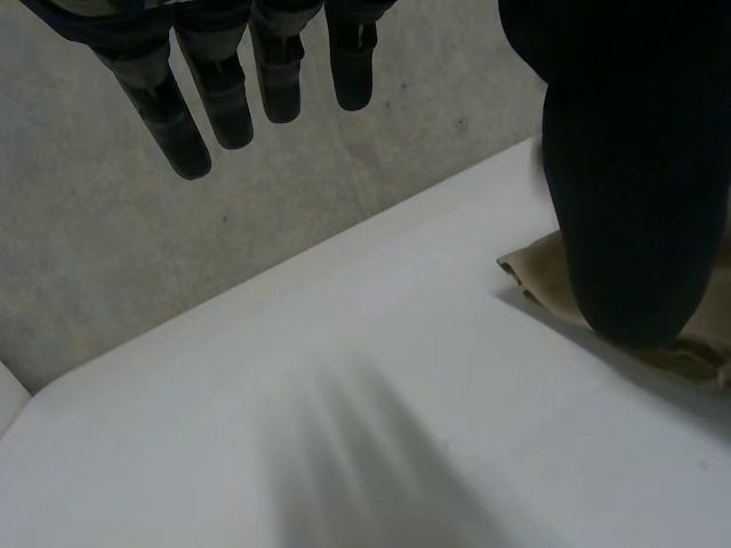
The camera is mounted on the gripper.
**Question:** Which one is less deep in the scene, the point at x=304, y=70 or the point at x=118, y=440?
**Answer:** point at x=118, y=440

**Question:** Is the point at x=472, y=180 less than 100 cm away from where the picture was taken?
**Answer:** Yes.

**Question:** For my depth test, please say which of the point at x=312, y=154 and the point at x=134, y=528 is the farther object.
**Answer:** point at x=312, y=154

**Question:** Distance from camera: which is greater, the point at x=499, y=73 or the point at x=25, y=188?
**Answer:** point at x=499, y=73

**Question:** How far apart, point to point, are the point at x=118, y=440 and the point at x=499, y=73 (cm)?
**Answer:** 76.8

